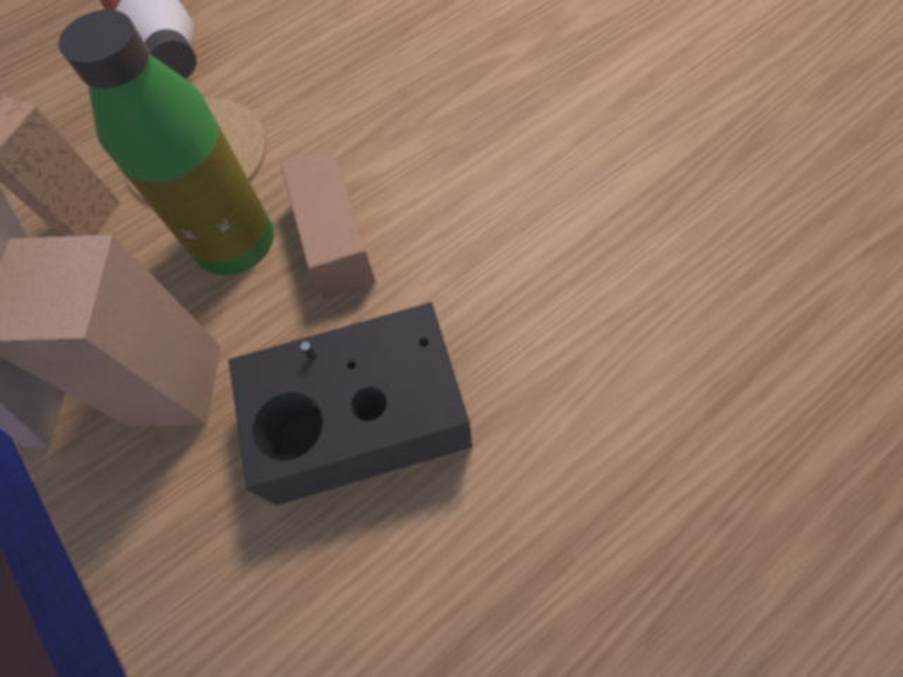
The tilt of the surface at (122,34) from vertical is 89 degrees.
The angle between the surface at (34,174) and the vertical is 0 degrees.
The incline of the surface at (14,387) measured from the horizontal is 70 degrees.
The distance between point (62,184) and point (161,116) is 12.5 centimetres.
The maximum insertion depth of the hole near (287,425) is 3.4 centimetres.
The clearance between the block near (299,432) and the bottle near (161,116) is 7.6 centimetres.
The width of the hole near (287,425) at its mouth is 3.2 centimetres.
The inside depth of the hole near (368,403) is 3.0 centimetres.
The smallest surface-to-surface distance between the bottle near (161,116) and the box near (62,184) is 5.8 centimetres.
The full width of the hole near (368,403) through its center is 1.7 centimetres.
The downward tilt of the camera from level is 65 degrees.
